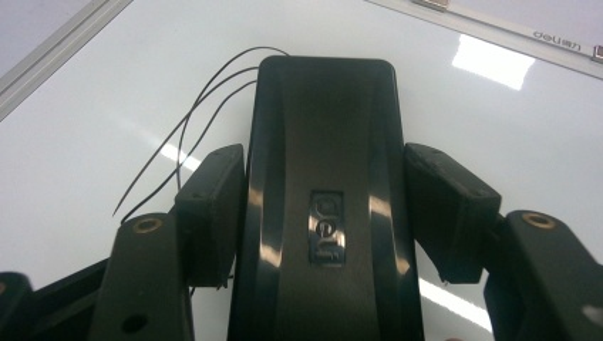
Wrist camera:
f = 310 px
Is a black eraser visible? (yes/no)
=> yes
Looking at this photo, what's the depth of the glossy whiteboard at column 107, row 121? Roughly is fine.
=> Its depth is about 14 centimetres.
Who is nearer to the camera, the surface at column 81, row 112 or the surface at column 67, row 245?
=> The surface at column 67, row 245, by the look of it.
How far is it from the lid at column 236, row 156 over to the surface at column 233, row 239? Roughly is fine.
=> This photo doesn't show any lid.
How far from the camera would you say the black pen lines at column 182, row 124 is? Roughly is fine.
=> Estimated at 14 centimetres.
